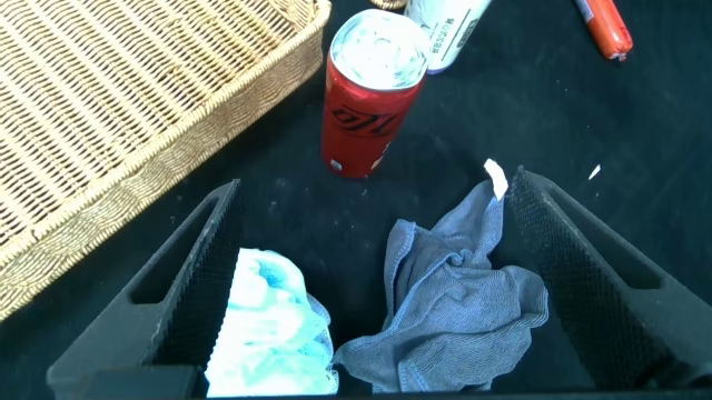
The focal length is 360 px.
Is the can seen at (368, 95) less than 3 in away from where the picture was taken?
no
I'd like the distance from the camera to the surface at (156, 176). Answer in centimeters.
27.0 cm
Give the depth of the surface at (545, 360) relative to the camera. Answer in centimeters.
30.2 cm
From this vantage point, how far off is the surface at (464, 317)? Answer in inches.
10.3 in
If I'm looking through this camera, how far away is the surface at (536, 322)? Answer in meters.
0.260 m
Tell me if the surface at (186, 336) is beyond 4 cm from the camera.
yes
